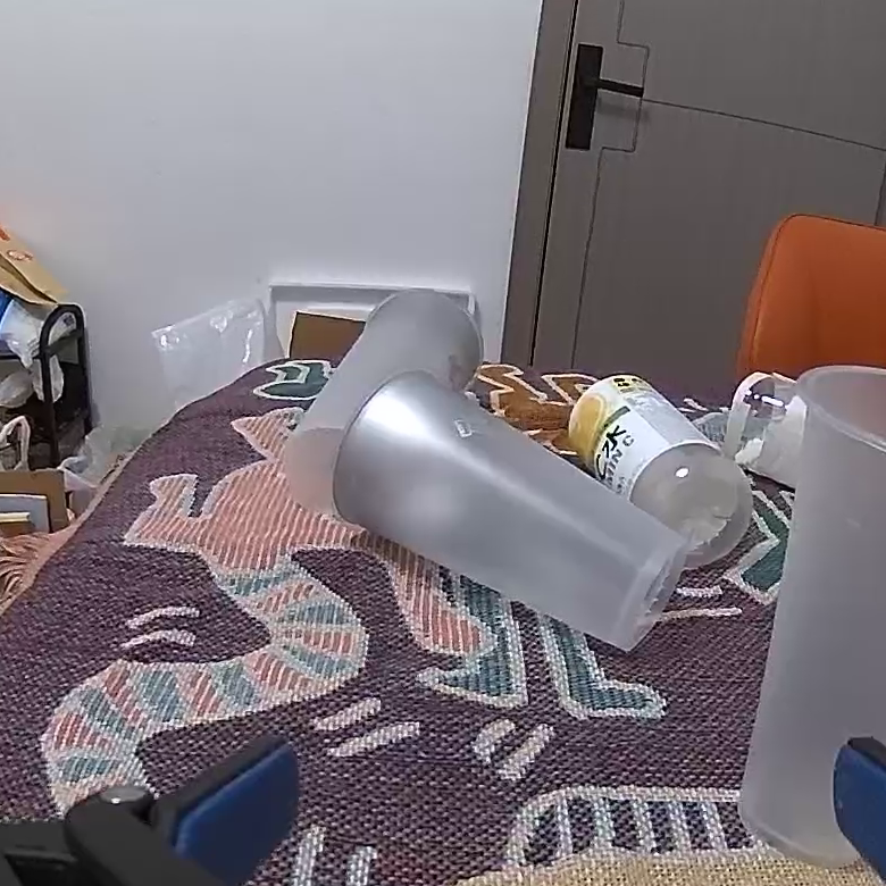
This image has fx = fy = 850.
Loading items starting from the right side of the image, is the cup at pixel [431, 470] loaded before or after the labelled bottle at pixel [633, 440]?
After

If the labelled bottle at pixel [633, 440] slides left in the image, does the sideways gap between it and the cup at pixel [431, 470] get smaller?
Yes

